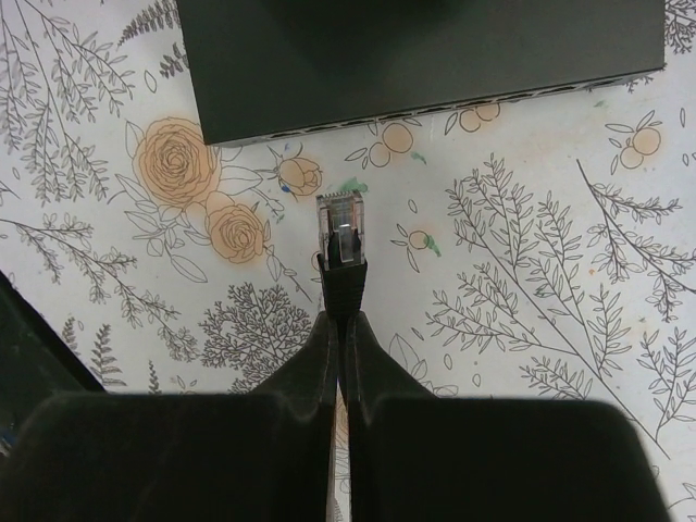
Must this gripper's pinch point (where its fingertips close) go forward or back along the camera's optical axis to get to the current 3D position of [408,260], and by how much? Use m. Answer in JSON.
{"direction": "forward", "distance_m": 0.036}

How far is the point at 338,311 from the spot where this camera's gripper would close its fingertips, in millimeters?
17

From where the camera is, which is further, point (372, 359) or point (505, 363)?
point (505, 363)

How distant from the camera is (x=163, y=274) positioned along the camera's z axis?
0.204 m

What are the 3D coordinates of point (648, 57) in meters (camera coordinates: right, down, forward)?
(0.095, -0.066, 0.134)

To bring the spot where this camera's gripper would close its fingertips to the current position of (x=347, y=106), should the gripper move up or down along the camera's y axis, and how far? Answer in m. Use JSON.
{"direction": "up", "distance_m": 0.075}

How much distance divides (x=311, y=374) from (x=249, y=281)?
4.58 inches

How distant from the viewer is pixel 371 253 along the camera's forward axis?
0.613ft

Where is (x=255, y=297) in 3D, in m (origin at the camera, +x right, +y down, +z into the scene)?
(-0.044, 0.015, 0.200)

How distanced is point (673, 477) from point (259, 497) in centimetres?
23.3

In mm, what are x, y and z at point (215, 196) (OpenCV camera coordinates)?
(-59, -31, 191)

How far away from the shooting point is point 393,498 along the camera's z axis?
3.1 centimetres

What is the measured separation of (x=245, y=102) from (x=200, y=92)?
0.018 m

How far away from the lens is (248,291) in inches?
7.85

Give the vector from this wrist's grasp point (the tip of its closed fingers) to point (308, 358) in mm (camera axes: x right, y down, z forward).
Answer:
(-8, 2, -50)

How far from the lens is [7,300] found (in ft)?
0.727

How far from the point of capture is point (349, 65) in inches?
5.77

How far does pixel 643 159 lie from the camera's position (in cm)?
16.3

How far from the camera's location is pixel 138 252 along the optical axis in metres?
0.203

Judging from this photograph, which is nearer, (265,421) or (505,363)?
(265,421)

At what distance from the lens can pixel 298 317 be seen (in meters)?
0.199

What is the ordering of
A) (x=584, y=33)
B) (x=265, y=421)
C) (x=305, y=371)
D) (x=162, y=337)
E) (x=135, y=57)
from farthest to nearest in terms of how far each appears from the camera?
(x=162, y=337)
(x=135, y=57)
(x=584, y=33)
(x=305, y=371)
(x=265, y=421)

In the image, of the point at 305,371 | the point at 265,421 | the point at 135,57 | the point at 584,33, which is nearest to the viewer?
the point at 265,421

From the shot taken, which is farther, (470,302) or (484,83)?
(470,302)

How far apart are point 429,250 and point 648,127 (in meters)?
0.094

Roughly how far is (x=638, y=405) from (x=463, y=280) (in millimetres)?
95

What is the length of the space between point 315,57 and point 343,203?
67mm
